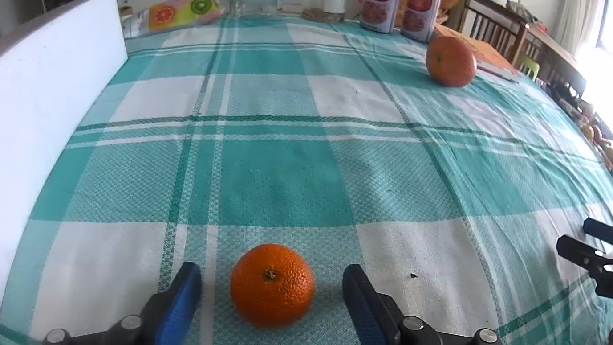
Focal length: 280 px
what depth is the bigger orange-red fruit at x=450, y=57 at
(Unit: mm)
~241 millimetres
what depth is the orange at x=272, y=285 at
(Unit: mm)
~98 millimetres
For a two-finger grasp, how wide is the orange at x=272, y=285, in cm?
~3.3 centimetres
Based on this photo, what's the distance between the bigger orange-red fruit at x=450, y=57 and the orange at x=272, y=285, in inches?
~12.7 inches
